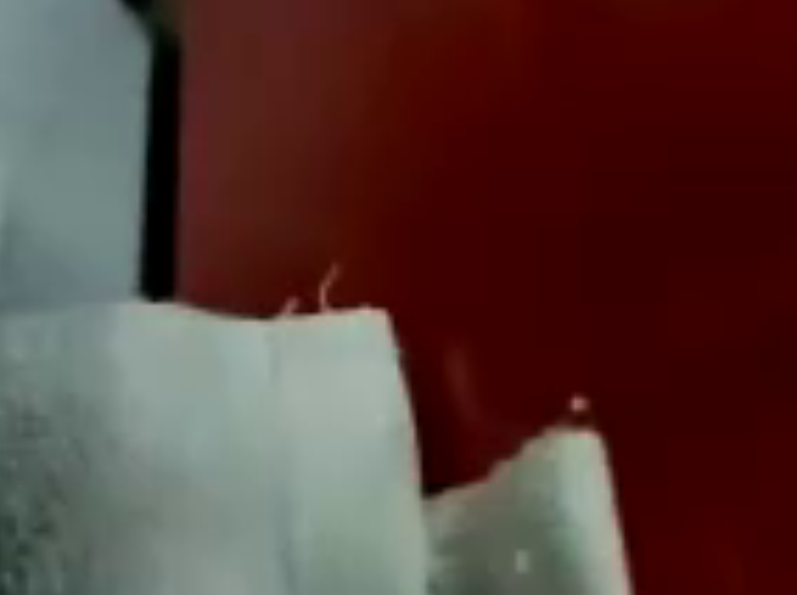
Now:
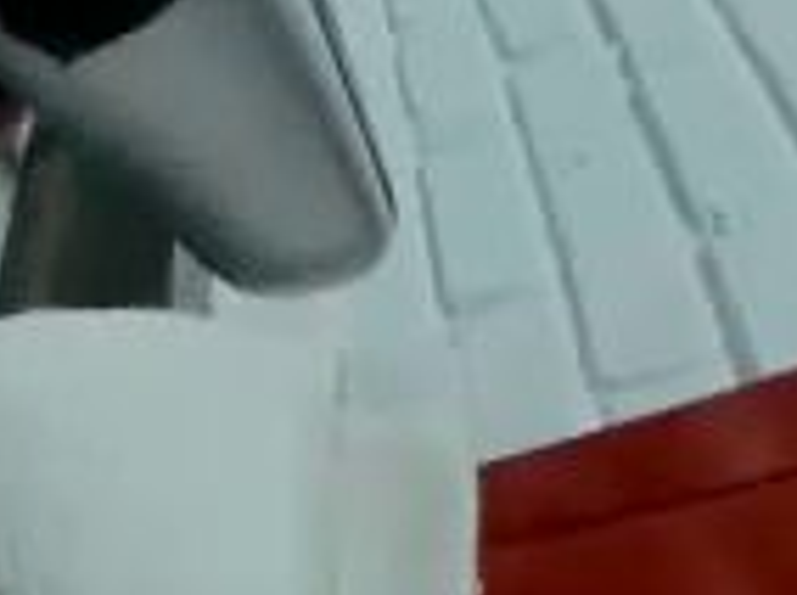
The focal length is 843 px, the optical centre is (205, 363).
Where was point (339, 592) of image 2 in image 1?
moved
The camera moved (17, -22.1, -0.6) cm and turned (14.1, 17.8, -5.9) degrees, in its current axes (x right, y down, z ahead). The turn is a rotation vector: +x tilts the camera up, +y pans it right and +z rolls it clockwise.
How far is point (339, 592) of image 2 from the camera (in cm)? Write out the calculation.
In image 1: it moved, so can't triangulate
Depth ≈ 11.1 cm
